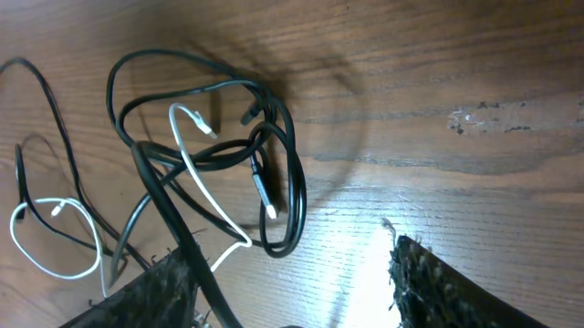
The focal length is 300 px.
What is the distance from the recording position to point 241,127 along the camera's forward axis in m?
0.235

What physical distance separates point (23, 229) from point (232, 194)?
1.459 feet

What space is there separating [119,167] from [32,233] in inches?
11.01

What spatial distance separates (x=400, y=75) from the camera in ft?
0.574

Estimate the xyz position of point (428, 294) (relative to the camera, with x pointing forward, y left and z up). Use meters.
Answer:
(0.072, -0.034, -0.033)

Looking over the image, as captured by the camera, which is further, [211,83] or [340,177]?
[211,83]

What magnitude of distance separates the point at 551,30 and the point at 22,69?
523 mm

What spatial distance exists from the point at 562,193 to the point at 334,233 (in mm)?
131

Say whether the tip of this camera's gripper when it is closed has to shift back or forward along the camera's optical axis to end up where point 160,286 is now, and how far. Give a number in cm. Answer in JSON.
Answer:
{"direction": "back", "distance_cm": 2.2}

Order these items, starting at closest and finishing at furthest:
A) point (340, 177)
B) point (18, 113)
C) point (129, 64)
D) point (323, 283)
point (340, 177) < point (323, 283) < point (129, 64) < point (18, 113)

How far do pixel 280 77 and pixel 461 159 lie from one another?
0.127m

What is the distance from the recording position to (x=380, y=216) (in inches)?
7.79

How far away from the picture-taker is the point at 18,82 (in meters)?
0.383

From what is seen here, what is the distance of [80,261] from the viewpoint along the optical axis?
0.405m

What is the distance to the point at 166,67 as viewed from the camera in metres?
0.259

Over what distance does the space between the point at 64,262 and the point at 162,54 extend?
1.211 feet

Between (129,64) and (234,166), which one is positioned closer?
(234,166)

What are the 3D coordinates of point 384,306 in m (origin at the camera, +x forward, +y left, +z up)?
(0.209, -0.068, -0.103)

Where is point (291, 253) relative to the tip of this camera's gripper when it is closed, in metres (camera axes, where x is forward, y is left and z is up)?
(0.143, -0.002, -0.038)

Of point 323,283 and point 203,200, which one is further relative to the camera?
point 203,200

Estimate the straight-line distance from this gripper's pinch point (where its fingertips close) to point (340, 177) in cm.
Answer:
11.9

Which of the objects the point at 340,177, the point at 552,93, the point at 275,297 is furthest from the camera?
the point at 275,297

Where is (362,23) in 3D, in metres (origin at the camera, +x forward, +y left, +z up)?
(0.179, -0.045, 0.085)

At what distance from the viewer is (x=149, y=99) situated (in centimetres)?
27.5

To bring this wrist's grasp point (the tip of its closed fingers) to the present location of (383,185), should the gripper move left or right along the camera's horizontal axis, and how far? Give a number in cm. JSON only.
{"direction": "right", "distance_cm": 6.2}

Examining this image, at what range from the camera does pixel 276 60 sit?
0.210 metres

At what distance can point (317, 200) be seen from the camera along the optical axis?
0.217 meters
